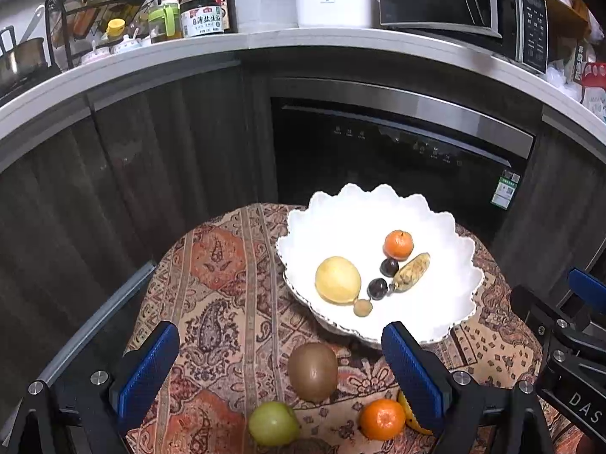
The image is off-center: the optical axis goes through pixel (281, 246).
What is the position of the tangerine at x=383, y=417 expressed in the camera frame? Axes: x right, y forward, z up. Answer in mm.
(100, 199, -160)
camera frame is x right, y forward, z up. where is the dark grape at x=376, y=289, in mm?
(126, 323, -50)
